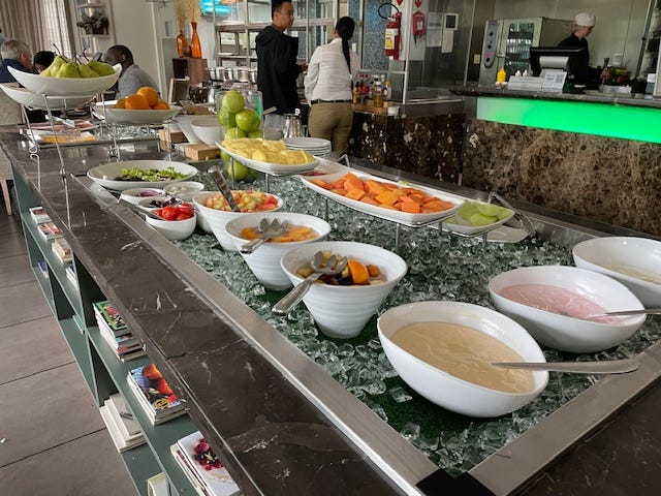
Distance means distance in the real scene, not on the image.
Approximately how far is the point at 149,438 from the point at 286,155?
0.79 metres

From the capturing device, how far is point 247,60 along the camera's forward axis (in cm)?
658

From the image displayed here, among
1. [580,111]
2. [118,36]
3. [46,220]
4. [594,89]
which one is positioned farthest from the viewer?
[118,36]

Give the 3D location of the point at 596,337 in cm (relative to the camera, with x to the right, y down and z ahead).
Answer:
(37, 12, 71)

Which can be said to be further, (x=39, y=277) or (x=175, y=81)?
(x=175, y=81)

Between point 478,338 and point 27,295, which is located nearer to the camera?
point 478,338

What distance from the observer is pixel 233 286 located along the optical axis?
99 cm

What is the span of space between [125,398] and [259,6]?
6138mm

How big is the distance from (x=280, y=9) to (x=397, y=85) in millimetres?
1400

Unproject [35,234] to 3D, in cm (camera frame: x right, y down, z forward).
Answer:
(-149, -7, 260)

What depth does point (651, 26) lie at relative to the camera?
17.5ft

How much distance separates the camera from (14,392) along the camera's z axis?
2.14 meters

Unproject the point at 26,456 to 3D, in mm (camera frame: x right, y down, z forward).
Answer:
(-1064, 728, 1807)

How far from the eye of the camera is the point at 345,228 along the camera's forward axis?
129cm

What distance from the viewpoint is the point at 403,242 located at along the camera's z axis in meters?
1.20

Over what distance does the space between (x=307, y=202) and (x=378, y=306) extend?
2.36 ft

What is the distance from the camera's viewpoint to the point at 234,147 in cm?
146

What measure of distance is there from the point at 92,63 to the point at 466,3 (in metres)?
4.91

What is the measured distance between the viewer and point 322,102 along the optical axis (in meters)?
4.35

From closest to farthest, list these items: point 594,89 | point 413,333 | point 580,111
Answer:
1. point 413,333
2. point 580,111
3. point 594,89

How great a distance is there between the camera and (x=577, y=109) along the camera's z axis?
3613 mm

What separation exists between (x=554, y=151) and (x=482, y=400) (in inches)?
138

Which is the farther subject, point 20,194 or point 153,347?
point 20,194
